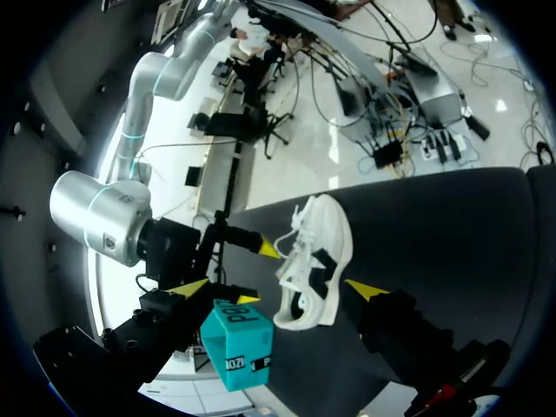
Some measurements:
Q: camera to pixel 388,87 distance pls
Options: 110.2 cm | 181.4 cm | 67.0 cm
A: 67.0 cm
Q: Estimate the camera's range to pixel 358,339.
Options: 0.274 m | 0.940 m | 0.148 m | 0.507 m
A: 0.274 m
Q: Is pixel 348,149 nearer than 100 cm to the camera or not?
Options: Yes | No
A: No
